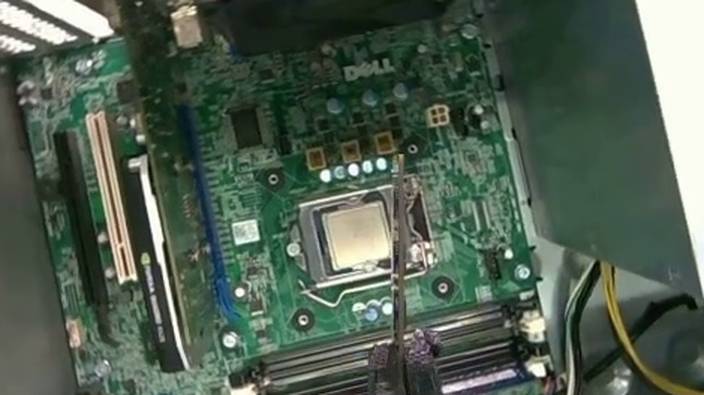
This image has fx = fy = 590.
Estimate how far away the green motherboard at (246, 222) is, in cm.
30.6
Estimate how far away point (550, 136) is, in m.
0.275
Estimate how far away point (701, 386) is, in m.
0.325
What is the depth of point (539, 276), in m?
0.325
